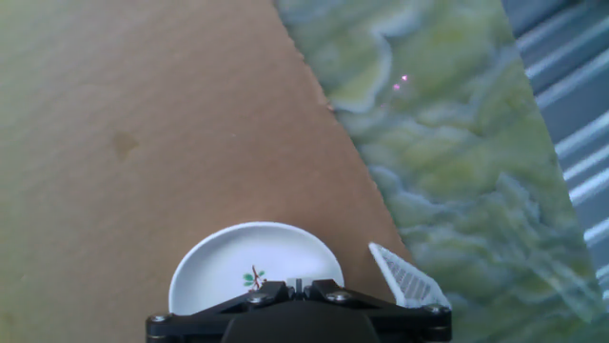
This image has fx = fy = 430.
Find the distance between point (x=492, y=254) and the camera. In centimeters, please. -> The camera is 30.1 cm from point (x=492, y=254).
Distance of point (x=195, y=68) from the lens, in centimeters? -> It's about 21.7 cm away.
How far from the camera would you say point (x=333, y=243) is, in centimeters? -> Somewhere near 27.0 cm.
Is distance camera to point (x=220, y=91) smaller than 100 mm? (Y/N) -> N
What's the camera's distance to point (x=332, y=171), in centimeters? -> Point (x=332, y=171) sits about 25.2 cm away.
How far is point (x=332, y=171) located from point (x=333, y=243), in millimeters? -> 49 mm or so.
